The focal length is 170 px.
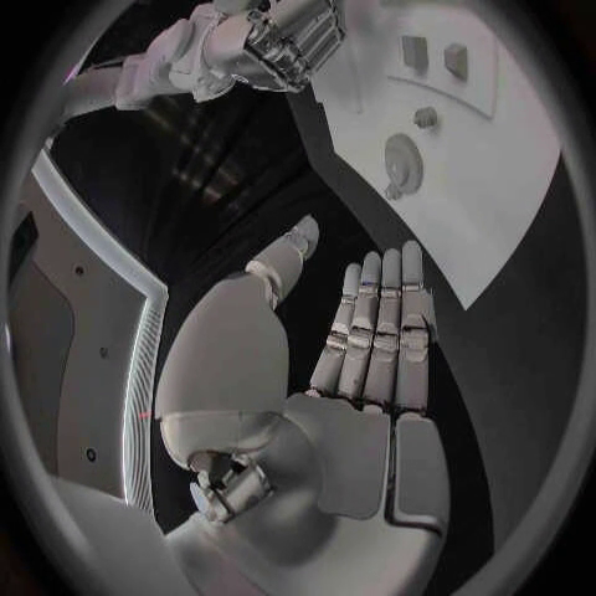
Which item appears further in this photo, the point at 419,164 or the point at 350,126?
the point at 350,126

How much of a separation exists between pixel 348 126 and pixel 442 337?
358 mm

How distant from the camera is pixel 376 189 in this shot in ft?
0.906

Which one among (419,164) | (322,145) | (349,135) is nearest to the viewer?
(419,164)

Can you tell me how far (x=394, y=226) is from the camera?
0.281 meters

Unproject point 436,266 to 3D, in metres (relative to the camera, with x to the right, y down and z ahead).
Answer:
(0.200, -0.037, 0.197)

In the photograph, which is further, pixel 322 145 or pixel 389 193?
pixel 322 145

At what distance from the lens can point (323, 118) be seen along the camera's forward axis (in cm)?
32.3

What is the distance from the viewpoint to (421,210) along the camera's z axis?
17.5cm

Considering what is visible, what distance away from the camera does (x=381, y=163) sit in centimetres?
21.5

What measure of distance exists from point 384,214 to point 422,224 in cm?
12.7

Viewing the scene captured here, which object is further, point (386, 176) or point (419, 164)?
point (386, 176)

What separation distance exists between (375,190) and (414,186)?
0.146 m

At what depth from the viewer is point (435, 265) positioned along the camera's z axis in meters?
0.199

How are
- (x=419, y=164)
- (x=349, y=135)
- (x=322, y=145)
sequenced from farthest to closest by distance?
(x=322, y=145) → (x=349, y=135) → (x=419, y=164)

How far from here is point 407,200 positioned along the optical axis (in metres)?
0.195

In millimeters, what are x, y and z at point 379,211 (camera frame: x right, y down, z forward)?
(169, -147, 318)

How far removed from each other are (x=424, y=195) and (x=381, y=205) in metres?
0.146

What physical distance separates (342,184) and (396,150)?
350 millimetres

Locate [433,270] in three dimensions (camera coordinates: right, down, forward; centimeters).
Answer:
(20.4, -3.3, 20.7)

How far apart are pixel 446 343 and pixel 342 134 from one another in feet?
1.280

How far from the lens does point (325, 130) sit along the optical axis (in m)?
0.356

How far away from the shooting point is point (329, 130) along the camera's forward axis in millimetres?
336
